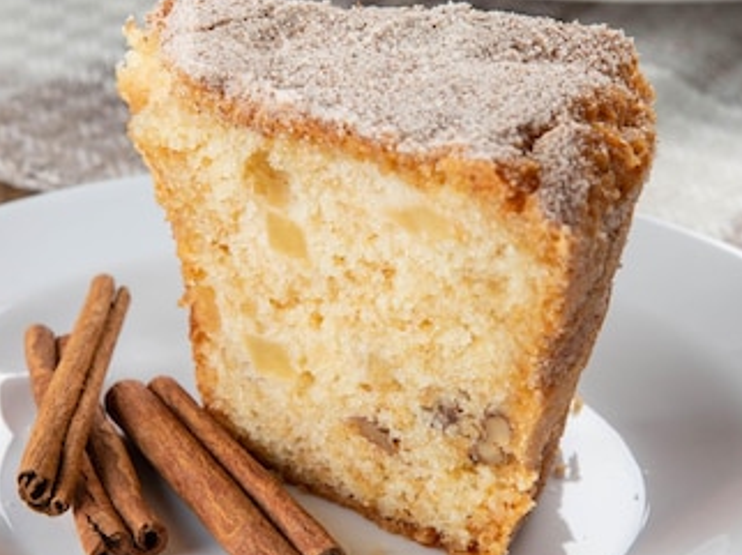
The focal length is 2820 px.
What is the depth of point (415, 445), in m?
0.494
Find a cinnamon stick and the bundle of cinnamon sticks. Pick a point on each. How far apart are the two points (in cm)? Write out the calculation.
Cinnamon stick: pixel (72, 401), depth ≈ 50.2 cm
Bundle of cinnamon sticks: pixel (173, 452), depth ≈ 49.9 cm
Difference across the image ≈ 2.0 cm
Depth difference = 50.2 - 49.9 = 0.3 cm
Straight-line distance = sqrt(difference across the image^2 + depth difference^2) = sqrt(2.0^2 + 0.3^2) = 2.0 cm
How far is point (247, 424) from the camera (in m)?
0.519
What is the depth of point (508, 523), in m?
0.482
